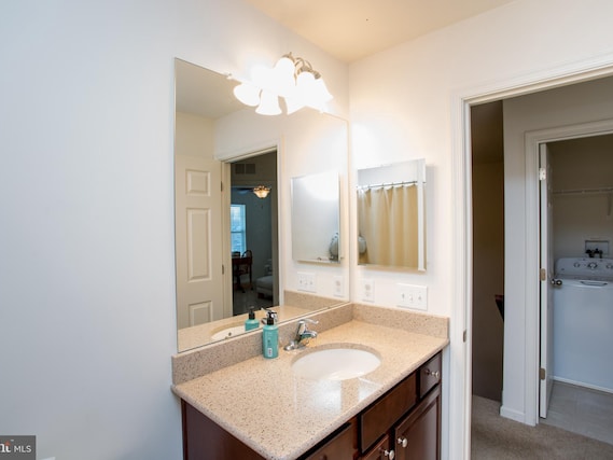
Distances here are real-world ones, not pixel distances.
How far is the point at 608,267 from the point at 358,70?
3188 millimetres

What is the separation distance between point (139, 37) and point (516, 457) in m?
2.94

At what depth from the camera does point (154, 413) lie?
42.4 inches

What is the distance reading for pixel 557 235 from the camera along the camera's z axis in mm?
3560

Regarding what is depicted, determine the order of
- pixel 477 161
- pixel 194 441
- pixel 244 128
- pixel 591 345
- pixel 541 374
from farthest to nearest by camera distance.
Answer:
1. pixel 477 161
2. pixel 591 345
3. pixel 541 374
4. pixel 244 128
5. pixel 194 441

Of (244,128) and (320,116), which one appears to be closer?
(244,128)

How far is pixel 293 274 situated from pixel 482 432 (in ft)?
6.11

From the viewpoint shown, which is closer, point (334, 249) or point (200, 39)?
point (200, 39)

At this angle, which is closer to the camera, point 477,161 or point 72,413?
point 72,413

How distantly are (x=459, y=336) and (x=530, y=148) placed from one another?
161 cm

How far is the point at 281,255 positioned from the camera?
166 centimetres

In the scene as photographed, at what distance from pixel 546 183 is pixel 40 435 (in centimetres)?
302

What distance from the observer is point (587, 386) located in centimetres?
293

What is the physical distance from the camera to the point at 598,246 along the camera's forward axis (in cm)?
333

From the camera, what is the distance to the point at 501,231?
4.45m

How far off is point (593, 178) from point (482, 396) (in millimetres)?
2501

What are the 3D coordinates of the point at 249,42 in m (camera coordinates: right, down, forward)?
(-0.24, -0.80, 1.39)

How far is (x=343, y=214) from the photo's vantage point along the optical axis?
193cm

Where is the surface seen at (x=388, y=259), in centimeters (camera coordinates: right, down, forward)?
(44, 16, 176)

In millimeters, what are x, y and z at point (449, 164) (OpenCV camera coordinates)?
(695, -319, 1572)

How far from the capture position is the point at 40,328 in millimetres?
872

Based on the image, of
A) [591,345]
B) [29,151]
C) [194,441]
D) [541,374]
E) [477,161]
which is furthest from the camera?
[477,161]

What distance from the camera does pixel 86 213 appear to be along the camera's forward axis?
3.12 ft
